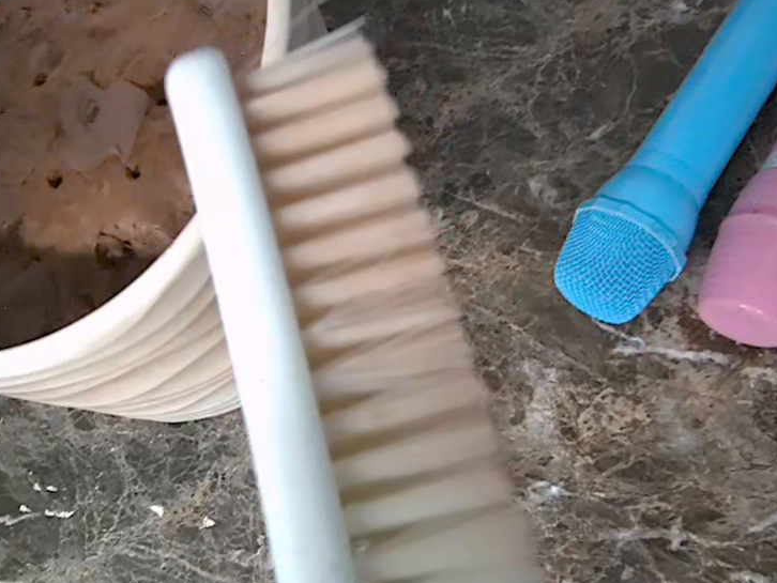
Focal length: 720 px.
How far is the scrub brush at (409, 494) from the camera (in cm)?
8.7
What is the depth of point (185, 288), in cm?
21.3
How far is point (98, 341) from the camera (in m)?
0.212
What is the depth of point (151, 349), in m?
0.232
